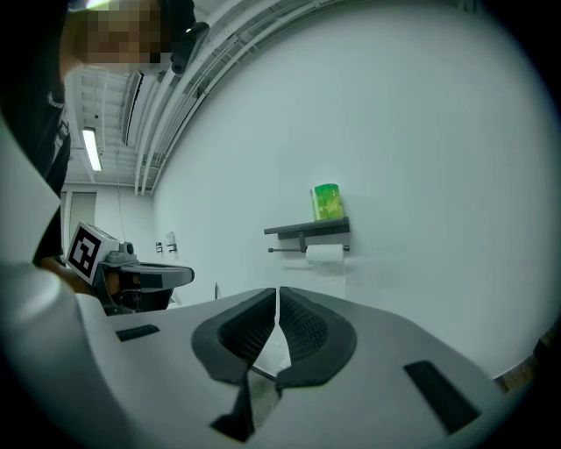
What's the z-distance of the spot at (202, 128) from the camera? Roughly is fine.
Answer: Around 101 centimetres.
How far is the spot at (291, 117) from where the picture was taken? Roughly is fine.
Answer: About 51 centimetres.
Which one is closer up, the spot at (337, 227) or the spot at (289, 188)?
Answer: The spot at (337, 227) sits closer.
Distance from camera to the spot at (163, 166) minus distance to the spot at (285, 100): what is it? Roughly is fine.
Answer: It's 131 centimetres farther away.
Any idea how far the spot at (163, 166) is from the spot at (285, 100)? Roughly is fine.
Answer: Best guess: 253 centimetres.
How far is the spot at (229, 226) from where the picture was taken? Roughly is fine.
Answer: The depth is 75 centimetres.
